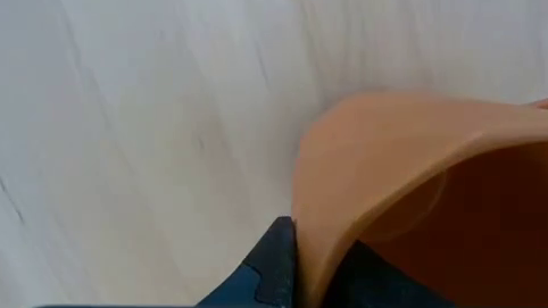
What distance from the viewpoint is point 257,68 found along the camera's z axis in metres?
0.16

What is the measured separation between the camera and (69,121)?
170 millimetres

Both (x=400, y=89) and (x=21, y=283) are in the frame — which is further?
(x=21, y=283)

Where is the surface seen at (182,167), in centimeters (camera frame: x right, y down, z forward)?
(-4.3, 0.6, 17.3)

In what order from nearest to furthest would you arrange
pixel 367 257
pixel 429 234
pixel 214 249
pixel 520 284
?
pixel 367 257 < pixel 520 284 < pixel 429 234 < pixel 214 249

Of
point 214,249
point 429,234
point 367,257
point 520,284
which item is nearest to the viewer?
point 367,257

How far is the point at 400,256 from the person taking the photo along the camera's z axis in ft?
0.53

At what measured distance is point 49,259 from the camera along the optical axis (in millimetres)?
185

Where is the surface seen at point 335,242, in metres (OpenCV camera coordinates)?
(0.012, 0.017, 0.071)

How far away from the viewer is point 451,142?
7.0 cm

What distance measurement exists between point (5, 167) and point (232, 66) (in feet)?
0.40

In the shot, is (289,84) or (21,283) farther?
(21,283)

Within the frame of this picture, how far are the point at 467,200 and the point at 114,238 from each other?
0.17 meters

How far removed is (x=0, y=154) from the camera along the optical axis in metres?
0.17

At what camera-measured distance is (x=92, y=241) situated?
0.18m

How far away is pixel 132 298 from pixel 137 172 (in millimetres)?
69

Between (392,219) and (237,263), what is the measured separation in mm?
78

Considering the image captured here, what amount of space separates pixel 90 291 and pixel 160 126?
97mm

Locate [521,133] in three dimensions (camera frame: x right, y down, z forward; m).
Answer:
(0.045, -0.004, 0.067)

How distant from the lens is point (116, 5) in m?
0.16

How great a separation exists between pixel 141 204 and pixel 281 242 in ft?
0.38

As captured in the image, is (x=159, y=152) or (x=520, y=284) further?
(x=159, y=152)

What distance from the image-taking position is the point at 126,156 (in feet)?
0.57
